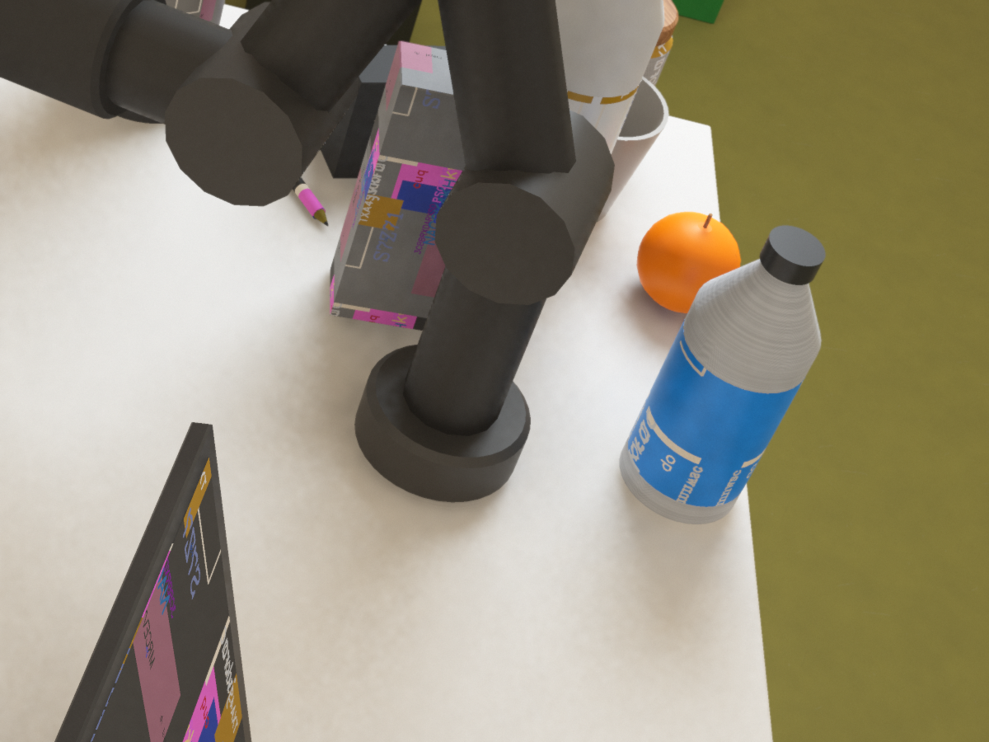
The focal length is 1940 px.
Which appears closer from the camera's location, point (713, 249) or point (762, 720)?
point (762, 720)

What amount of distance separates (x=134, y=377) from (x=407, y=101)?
0.204 m

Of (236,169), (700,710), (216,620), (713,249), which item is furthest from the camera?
(713,249)

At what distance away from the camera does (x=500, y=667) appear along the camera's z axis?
3.122ft

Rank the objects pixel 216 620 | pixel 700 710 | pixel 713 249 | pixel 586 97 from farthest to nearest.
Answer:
pixel 713 249
pixel 586 97
pixel 700 710
pixel 216 620

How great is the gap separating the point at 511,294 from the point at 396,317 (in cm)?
18.9

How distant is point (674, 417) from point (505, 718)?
0.190 metres

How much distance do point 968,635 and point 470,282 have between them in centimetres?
156.8

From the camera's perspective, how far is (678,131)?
1.326 meters

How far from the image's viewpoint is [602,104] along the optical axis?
3.481ft

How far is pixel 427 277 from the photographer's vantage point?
1079mm

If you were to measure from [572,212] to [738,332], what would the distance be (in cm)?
13.0

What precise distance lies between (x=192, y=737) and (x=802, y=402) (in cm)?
189.5

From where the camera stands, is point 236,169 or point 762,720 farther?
point 762,720

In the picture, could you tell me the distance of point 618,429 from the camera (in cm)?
109.7

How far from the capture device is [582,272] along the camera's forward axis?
1188 mm

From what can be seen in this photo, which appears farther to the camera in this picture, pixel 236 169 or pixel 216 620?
pixel 236 169

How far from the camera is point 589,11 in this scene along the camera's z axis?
1.024m

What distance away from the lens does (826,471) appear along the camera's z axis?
2.471m

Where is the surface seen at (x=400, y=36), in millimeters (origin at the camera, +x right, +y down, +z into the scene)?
(-131, -465, 2693)

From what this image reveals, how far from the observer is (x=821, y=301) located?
272.2cm

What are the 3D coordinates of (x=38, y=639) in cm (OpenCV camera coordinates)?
(-20.9, 12.3, 88.7)

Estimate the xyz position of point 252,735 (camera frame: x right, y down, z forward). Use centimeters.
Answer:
(-11.0, 16.6, 88.3)
